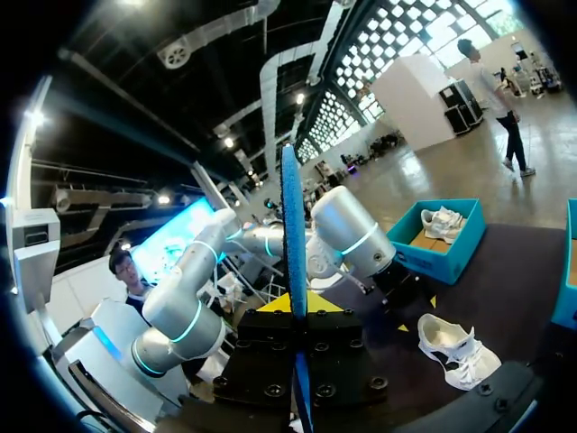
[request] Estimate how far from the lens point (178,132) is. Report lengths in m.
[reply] about 4.420 m
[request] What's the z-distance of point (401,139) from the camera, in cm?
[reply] about 597.9 cm
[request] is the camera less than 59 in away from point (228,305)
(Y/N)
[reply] N
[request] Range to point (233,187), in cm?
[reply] about 765.0 cm
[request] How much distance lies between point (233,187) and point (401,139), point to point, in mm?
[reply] about 7105 mm
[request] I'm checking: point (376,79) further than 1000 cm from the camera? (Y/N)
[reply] N
